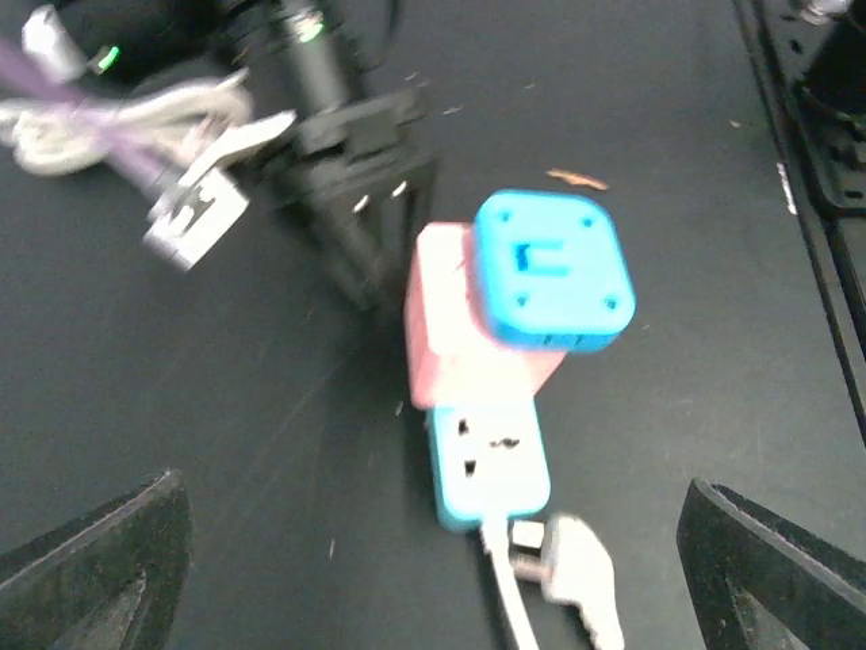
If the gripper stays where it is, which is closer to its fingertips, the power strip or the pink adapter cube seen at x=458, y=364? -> The pink adapter cube.
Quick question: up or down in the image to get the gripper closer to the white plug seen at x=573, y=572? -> Down.
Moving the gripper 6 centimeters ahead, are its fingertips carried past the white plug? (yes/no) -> No.
